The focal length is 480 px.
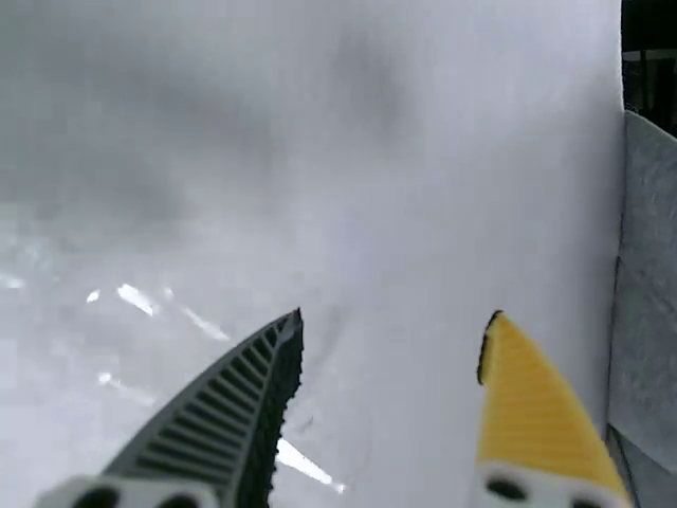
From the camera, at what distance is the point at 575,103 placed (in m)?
0.27

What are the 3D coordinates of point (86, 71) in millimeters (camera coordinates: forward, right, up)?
(124, -66, 47)

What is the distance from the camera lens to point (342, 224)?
18.0 cm

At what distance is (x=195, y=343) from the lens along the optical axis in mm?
151

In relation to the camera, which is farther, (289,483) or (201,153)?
(289,483)

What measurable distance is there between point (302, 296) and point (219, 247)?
3.7cm

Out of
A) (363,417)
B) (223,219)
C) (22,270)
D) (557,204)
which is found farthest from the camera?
(557,204)

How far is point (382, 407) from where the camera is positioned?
0.20m

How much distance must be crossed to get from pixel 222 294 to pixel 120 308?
0.100ft

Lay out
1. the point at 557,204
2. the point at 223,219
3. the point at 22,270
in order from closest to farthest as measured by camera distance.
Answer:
the point at 22,270, the point at 223,219, the point at 557,204

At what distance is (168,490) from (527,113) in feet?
0.76

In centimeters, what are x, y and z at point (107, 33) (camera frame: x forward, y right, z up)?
(12.5, -6.1, 5.8)

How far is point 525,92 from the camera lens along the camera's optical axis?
0.24 meters

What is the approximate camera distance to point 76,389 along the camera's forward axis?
134 mm

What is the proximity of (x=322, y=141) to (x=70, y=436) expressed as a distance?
12.0 cm

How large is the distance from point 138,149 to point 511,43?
17.9 cm

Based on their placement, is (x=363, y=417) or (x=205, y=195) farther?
(x=363, y=417)

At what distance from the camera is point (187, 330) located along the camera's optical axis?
149 millimetres

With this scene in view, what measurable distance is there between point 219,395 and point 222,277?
62mm

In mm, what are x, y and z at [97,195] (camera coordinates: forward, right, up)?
(129, -65, 16)

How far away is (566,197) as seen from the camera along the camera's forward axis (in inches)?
10.95

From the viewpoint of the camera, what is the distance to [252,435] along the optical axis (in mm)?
89

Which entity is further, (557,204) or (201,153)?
(557,204)
